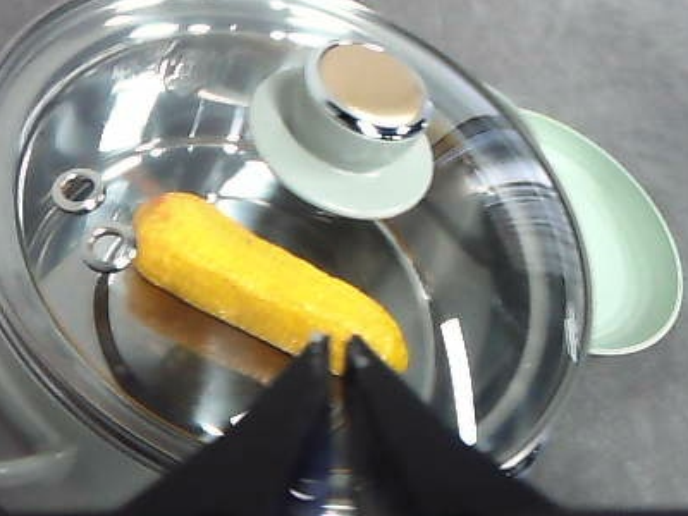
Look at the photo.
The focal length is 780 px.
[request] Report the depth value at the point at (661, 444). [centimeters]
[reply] 48.1 centimeters
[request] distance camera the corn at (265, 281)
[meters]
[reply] 0.328 meters
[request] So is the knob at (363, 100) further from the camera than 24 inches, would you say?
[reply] nope
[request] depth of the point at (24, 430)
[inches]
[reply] 9.2 inches
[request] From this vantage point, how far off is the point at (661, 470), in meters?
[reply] 0.470 meters
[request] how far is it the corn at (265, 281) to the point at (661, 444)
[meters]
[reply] 0.289 meters
